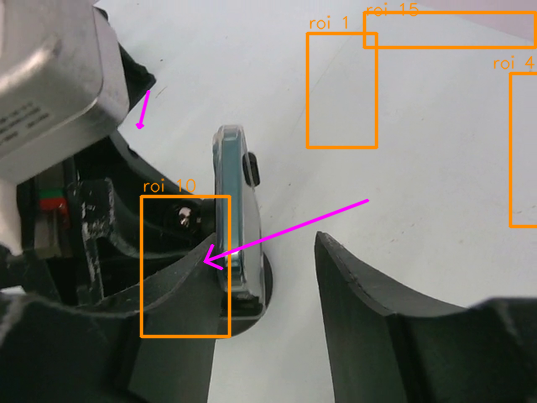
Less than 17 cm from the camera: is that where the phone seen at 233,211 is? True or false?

true

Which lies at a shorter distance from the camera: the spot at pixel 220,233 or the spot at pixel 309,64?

spot at pixel 220,233

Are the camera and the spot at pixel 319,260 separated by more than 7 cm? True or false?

true

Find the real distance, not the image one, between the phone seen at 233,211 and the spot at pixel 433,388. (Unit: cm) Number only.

9.1

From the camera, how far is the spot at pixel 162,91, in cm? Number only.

47.9

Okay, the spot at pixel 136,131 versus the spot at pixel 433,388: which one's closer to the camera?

spot at pixel 433,388

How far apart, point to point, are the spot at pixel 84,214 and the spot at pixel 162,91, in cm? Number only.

40.5

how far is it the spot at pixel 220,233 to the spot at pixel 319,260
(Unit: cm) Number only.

4.7

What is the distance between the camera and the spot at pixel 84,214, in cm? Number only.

12.0

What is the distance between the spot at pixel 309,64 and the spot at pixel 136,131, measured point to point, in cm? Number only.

26.7

